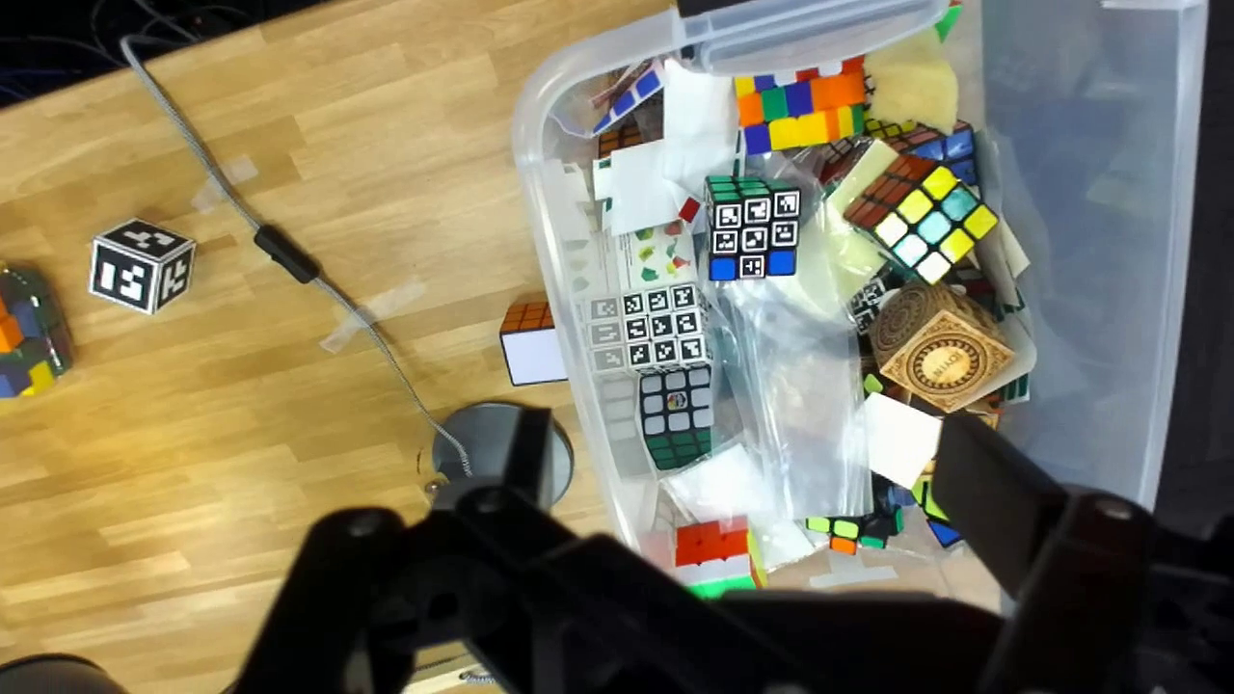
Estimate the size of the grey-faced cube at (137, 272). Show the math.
True size ≈ 7.5 cm
Endpoints: (125, 306), (155, 225)
Size in pixels = sqrt((155 - 125)^2 + (306 - 225)^2) = 86 px
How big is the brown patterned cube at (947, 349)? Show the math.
True size ≈ 8.2 cm
Endpoints: (882, 309), (992, 377)
Size in pixels = sqrt((992 - 882)^2 + (377 - 309)^2) = 129 px
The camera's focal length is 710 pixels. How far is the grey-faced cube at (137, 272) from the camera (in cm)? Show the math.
Depth = focal length * true size / size in pixels = 710 * 7.5 / 86 = 61.9 cm
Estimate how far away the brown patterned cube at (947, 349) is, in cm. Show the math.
Depth = focal length * true size / size in pixels = 710 * 8.2 / 129 = 45.1 cm
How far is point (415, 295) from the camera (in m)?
0.663
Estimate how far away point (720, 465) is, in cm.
50.7
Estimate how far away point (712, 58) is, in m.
0.315
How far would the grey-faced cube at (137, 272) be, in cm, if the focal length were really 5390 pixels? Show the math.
Depth = focal length * true size / size in pixels = 5390 * 7.5 / 86 = 470.1 cm
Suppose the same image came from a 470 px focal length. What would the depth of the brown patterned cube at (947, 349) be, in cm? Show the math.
Depth = focal length * true size / size in pixels = 470 * 8.2 / 129 = 29.9 cm
